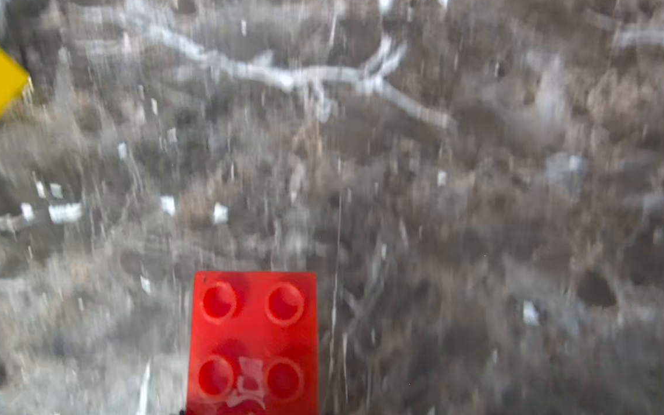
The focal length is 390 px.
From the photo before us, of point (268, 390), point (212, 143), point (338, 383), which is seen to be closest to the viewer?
point (268, 390)

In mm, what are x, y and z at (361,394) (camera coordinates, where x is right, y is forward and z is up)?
(11, 184, -79)

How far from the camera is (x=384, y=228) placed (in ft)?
0.664

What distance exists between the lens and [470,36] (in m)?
0.230

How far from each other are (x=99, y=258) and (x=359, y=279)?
5.23 inches

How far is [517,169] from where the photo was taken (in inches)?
8.48

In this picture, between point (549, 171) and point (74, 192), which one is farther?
point (549, 171)

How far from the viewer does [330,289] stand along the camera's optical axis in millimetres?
193

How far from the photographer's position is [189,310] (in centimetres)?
18.3

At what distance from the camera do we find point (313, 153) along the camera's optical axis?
0.682ft

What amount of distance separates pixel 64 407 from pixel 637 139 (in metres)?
0.302

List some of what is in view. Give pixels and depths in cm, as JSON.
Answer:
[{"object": "long red brick", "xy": [253, 335], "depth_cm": 9.3}]

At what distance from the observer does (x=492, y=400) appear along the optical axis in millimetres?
189

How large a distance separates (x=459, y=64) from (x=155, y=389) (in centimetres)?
21.8

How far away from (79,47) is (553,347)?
0.939 ft

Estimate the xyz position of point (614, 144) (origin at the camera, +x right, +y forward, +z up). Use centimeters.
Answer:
(13.1, 22.2, 2.8)

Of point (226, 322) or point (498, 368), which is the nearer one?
point (226, 322)

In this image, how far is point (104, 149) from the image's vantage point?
0.646ft
